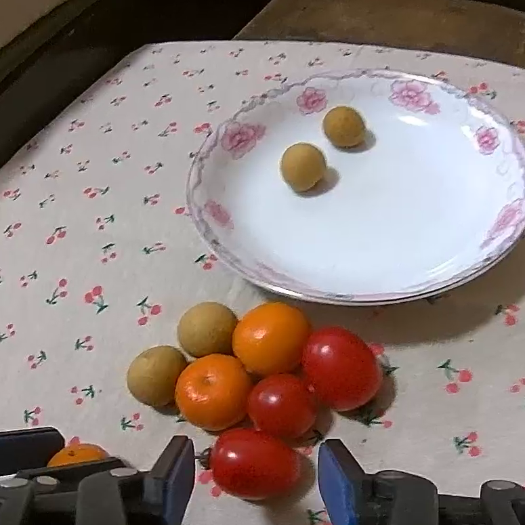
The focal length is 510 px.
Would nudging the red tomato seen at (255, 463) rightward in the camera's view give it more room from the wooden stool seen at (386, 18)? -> No.
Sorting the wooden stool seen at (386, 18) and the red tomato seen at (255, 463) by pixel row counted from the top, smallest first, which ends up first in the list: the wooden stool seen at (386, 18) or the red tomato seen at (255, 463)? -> The wooden stool.
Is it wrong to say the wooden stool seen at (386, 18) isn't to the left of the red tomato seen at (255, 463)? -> No.
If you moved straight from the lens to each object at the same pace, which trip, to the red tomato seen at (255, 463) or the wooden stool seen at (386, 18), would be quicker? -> The red tomato.
